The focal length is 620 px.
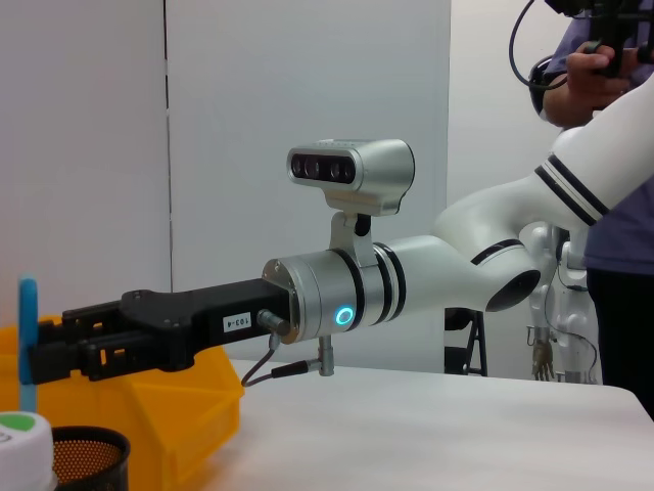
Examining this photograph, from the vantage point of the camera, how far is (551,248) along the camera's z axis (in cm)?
215.1

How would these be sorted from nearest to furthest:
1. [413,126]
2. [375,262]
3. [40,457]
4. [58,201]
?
[40,457]
[375,262]
[58,201]
[413,126]

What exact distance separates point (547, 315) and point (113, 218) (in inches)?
69.37

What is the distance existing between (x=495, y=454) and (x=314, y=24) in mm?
596

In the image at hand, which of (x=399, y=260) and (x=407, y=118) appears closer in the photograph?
(x=399, y=260)

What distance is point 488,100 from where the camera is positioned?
244.7cm

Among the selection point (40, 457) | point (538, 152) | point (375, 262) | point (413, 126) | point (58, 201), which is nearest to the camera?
point (40, 457)

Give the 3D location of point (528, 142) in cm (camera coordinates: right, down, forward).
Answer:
(80.8, -40.9, 242.6)

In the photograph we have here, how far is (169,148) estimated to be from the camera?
91.5 cm

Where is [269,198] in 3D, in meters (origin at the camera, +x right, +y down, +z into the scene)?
(-0.073, -0.071, 0.898)

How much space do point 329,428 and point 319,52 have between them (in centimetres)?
50.5

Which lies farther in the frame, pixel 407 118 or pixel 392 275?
pixel 407 118

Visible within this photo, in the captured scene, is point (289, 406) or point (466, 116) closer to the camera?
point (289, 406)

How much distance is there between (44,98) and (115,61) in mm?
156

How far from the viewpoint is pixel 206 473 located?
0.548m

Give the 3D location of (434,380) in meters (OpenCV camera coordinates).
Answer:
(0.147, 0.169, 0.801)

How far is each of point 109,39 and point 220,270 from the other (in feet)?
1.132

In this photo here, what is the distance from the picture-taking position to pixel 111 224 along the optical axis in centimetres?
77.2

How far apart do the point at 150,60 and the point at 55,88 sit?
0.732ft

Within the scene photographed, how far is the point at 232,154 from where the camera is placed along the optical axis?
2.956ft

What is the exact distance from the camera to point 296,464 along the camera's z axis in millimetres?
560

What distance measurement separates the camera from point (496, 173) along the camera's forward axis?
2465 mm

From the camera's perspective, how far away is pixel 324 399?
0.731 m
